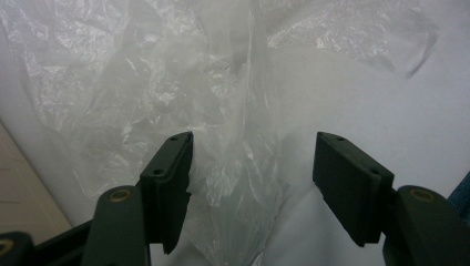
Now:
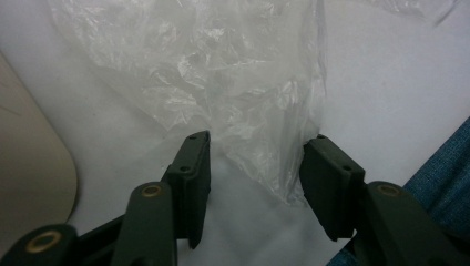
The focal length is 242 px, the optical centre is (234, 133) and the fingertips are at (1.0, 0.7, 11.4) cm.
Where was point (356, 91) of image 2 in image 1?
[356, 137]
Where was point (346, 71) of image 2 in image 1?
[343, 117]
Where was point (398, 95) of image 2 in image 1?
[401, 139]
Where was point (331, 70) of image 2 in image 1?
[328, 117]
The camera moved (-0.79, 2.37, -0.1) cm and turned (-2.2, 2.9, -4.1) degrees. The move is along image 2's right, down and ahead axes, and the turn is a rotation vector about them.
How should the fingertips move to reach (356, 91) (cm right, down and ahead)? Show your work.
Match in image 1: (356, 137)
Lens distortion: small
Without the rotation = (356, 137) rotated by (2.2, -2.9, 4.1) degrees = (341, 136)
Disparity in y = 136 - 91 = 45 px
Pixels from centre = 136 - 133 = 3 px
Depth = (focal length * move down - pixels from centre * move ahead) / disparity = (242 * 2.37 - 3 * (-0.1)) / 45 = (573.54 - (-0.3)) / 45 = 573.84 / 45 = 12.8 cm
Right of the camera = (x - centre x) * depth / focal length = (356 - 234) * 12.8 / 242 = 6.5 cm
Down from the camera = (y - centre y) * depth / focal length = (91 - 133) * 12.8 / 242 = -2.2 cm
From the fingertips = (right, down, depth) - fingertips = (6.5, -2.2, 12.8) - (1.0, 0.7, 11.4) = (5.5, -2.9, 1.4) cm
Would closing now pinch that exact spot? no
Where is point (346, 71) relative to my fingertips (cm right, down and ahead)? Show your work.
Match in image 1: (343, 117)
Lens distortion: small
Without the rotation = (343, 117) rotated by (2.2, -2.9, 4.1) degrees = (330, 115)
Disparity in y = 115 - 71 = 44 px
Pixels from centre = 115 - 133 = -18 px
Depth = (focal length * move down - pixels from centre * move ahead) / disparity = (242 * 2.37 - (-18) * (-0.1)) / 44 = (573.54 - 1.8) / 44 = 571.74 / 44 = 13.0 cm
Right of the camera = (x - centre x) * depth / focal length = (346 - 234) * 13.0 / 242 = 6.0 cm
Down from the camera = (y - centre y) * depth / focal length = (71 - 133) * 13.0 / 242 = -3.3 cm
From the fingertips = (right, down, depth) - fingertips = (6.0, -3.3, 13.0) - (1.0, 0.7, 11.4) = (5.0, -4.0, 1.6) cm
Would closing now pinch that exact spot? no
